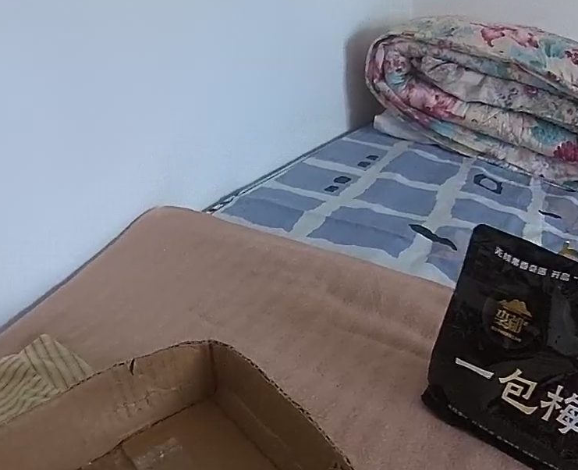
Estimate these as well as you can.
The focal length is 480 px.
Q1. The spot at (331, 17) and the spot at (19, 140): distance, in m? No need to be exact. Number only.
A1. 0.71

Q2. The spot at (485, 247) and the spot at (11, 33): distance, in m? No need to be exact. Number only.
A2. 0.44

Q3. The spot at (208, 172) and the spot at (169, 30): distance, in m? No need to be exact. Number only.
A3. 0.23

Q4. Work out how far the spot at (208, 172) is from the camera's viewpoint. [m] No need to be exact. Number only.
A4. 0.71

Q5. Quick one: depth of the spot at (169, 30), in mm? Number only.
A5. 562

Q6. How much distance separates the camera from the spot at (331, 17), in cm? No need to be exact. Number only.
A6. 93

